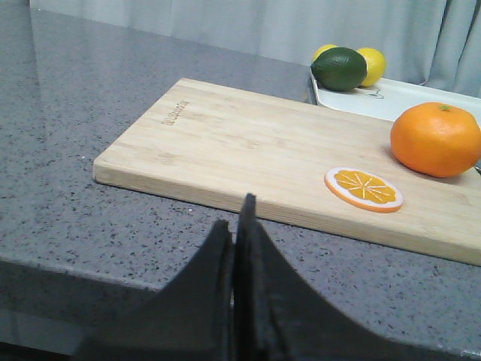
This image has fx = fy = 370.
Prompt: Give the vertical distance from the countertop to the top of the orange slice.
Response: 0.8 inches

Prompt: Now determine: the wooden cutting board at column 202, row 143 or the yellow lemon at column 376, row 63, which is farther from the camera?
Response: the yellow lemon

